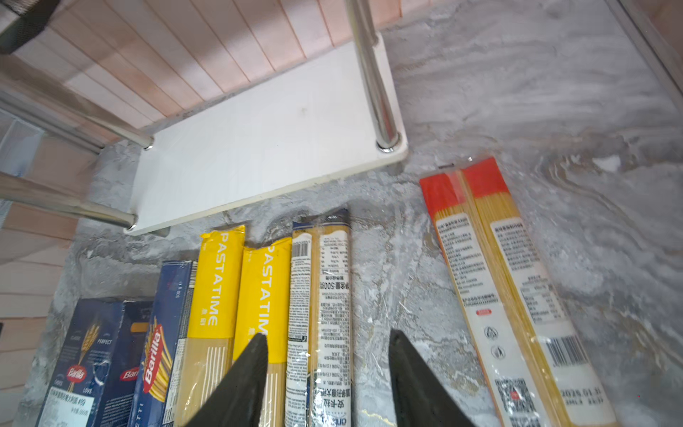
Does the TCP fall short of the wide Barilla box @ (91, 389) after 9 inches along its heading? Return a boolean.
False

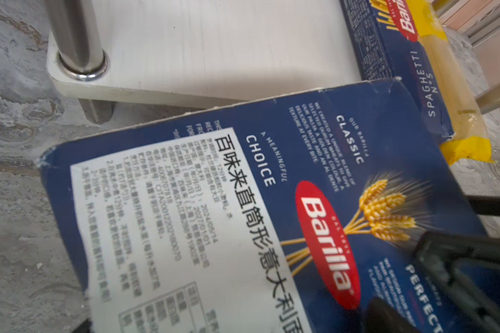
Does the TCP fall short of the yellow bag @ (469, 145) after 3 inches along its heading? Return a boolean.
True

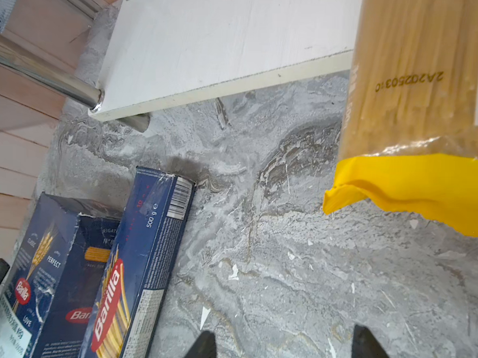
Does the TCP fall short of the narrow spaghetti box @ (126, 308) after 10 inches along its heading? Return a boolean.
False

